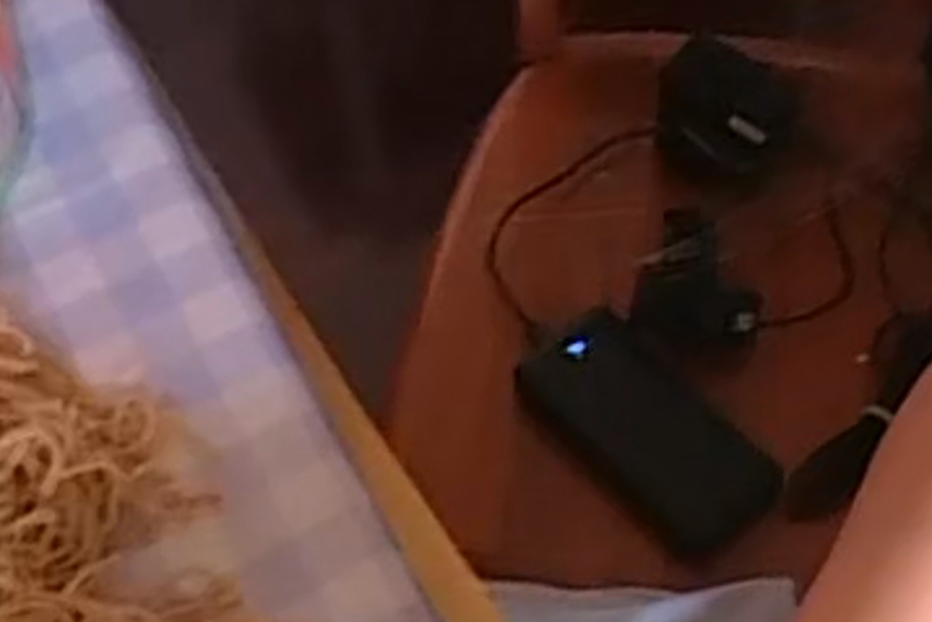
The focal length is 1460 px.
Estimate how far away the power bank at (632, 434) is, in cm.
82.1
